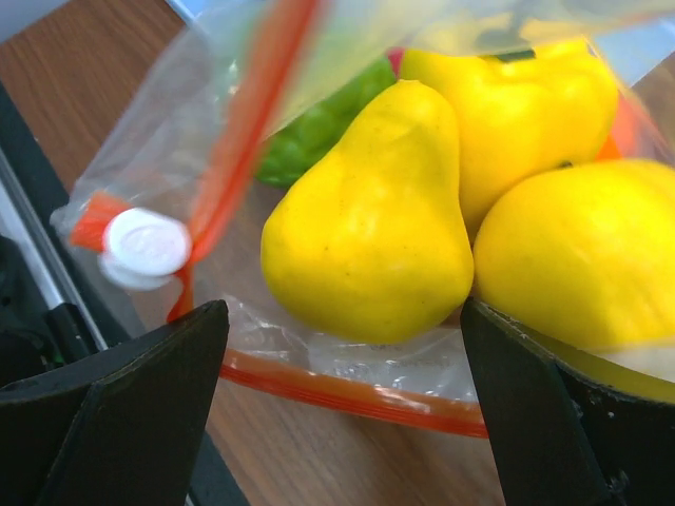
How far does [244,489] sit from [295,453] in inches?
1.38

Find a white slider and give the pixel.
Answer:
[148,245]

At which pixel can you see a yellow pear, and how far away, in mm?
(365, 221), 120 mm

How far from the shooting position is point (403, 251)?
0.122m

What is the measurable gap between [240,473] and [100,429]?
0.184m

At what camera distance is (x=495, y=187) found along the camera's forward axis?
146mm

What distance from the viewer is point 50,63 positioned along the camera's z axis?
1.028 ft

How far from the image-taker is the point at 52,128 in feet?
0.983

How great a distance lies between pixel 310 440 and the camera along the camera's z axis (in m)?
0.236

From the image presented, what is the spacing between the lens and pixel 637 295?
10.9 cm

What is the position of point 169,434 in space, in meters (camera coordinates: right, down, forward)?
(-0.044, 0.044, 0.103)

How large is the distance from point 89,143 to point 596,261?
322 mm

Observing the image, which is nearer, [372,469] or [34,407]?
[34,407]

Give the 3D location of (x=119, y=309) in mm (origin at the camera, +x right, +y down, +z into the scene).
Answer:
(-146, 32, 265)

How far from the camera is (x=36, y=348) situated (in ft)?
0.791

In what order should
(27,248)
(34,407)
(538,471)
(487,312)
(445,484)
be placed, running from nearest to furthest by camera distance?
1. (34,407)
2. (538,471)
3. (487,312)
4. (445,484)
5. (27,248)

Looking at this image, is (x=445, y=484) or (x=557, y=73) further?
(x=445, y=484)

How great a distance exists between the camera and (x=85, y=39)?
316 mm

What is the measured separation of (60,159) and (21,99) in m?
0.065
